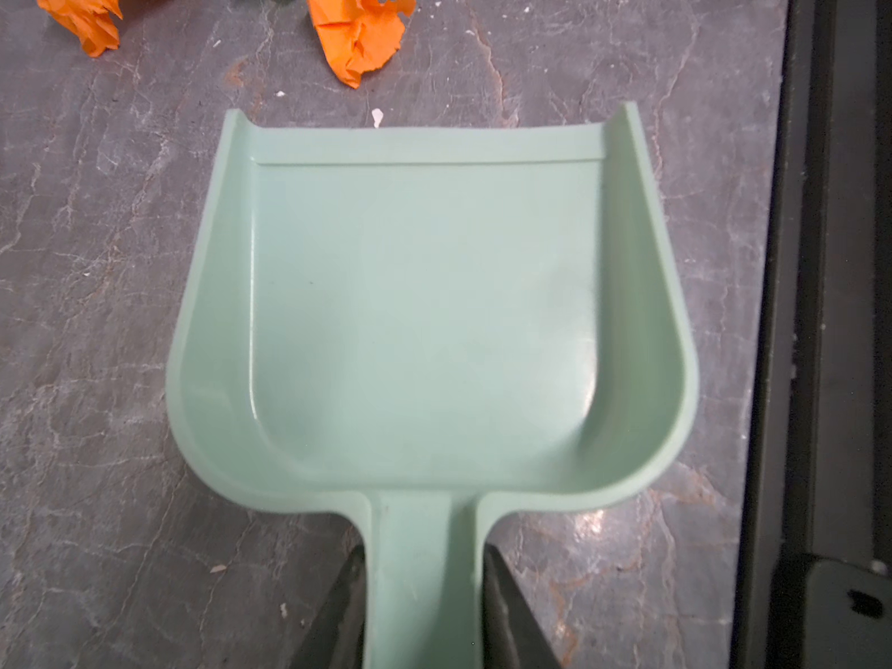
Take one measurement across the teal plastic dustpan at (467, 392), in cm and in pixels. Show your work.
Actual size ≈ 13.2 cm
Endpoints: (167, 398), (697, 389)
Size in the image = √((697 - 167)² + (398 - 389)²) = 530 px
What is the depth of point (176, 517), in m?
0.146
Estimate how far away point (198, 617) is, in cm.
13.6
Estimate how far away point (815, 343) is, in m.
0.154
